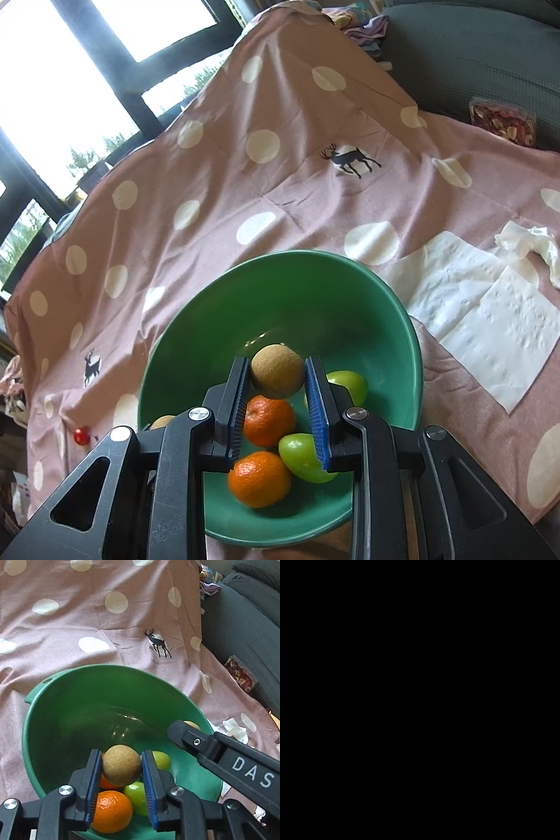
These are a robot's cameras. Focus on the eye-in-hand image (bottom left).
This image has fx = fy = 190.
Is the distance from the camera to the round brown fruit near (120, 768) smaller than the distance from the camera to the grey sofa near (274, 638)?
Yes
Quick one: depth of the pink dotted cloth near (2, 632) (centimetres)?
29.6
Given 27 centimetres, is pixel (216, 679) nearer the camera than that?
No
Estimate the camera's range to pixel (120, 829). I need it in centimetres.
14.1
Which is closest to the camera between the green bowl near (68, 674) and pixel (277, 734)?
green bowl near (68, 674)
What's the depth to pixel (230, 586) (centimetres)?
72.5
